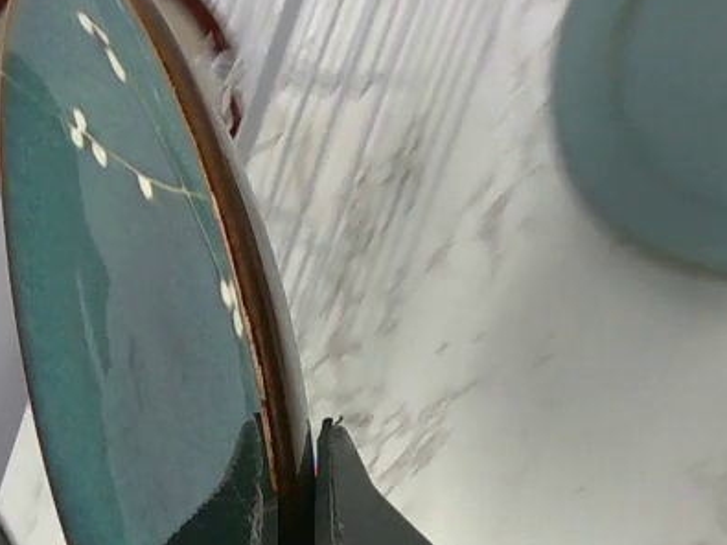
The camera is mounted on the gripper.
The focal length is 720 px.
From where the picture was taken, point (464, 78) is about 43.1 centimetres away.
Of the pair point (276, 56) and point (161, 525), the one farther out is point (276, 56).
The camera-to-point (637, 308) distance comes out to 32.0 centimetres.
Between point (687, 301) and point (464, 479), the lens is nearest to point (687, 301).
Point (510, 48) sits 41.3 centimetres from the camera.
